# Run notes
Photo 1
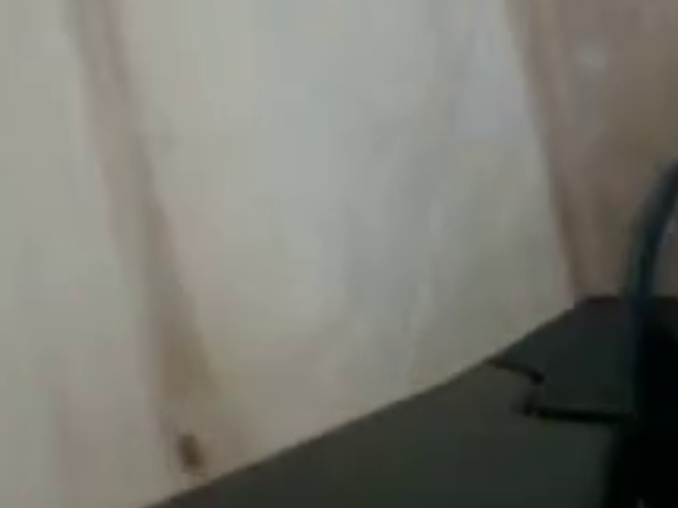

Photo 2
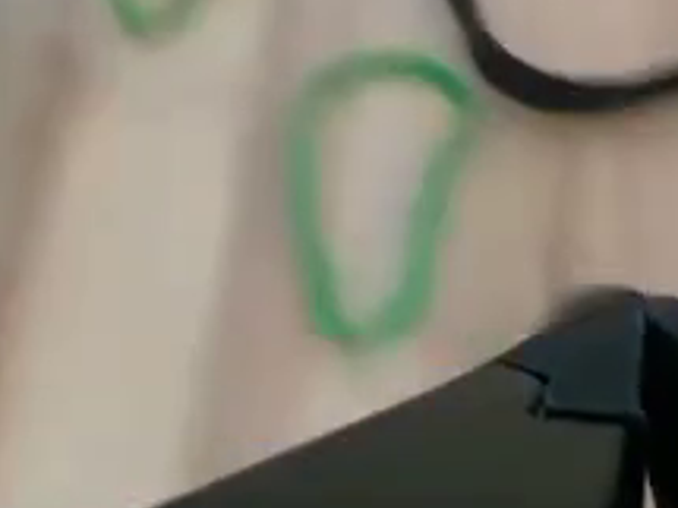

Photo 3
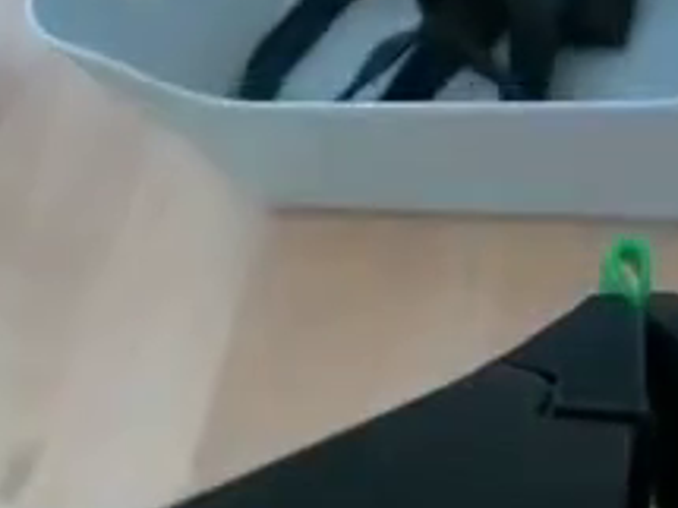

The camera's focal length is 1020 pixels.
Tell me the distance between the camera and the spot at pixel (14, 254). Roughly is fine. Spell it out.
thirty-three centimetres
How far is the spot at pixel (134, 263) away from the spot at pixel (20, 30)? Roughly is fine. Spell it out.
thirteen centimetres
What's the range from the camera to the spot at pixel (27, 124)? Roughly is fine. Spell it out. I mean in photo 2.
twenty-four centimetres
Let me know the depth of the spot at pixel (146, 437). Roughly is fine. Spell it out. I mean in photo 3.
twenty-eight centimetres
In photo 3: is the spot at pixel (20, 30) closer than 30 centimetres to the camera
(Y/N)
N
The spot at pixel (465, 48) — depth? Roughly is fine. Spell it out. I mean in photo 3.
twenty-eight centimetres
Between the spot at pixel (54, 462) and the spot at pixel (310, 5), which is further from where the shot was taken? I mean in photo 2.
the spot at pixel (310, 5)
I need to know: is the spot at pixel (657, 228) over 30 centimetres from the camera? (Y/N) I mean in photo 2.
N
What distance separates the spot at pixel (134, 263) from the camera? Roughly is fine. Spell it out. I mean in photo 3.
thirty-one centimetres
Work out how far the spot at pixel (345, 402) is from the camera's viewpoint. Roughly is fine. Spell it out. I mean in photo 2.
twenty-one centimetres
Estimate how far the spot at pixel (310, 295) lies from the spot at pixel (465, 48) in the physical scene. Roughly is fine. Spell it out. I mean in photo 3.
eight centimetres
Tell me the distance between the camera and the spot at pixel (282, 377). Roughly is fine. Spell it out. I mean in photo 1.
twelve centimetres
